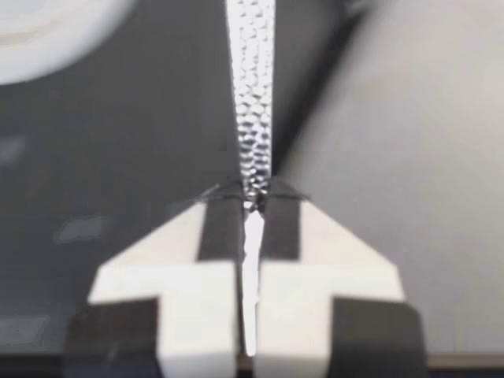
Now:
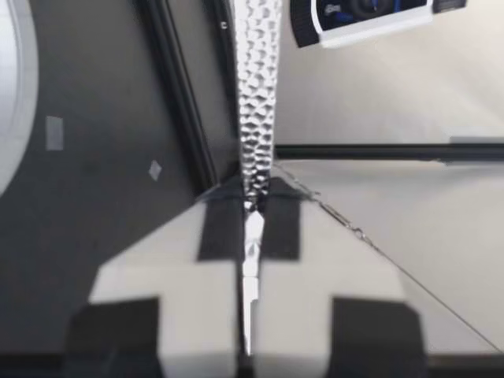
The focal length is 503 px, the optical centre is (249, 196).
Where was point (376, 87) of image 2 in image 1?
out of view
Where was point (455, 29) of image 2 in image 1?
out of view
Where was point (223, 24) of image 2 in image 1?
out of view
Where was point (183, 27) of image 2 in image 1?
out of view
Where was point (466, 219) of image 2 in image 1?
out of view
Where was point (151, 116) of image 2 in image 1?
out of view
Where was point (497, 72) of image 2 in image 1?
out of view
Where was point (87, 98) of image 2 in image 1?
out of view
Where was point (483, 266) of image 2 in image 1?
out of view
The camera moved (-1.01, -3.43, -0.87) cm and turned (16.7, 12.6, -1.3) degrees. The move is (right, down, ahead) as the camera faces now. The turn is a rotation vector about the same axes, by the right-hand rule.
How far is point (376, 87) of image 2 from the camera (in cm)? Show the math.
Same point in image 1: out of view, so can't triangulate
Estimated depth ≈ 78.8 cm
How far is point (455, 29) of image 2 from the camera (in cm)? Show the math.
Same point in image 1: out of view, so can't triangulate
Estimated depth ≈ 72.3 cm
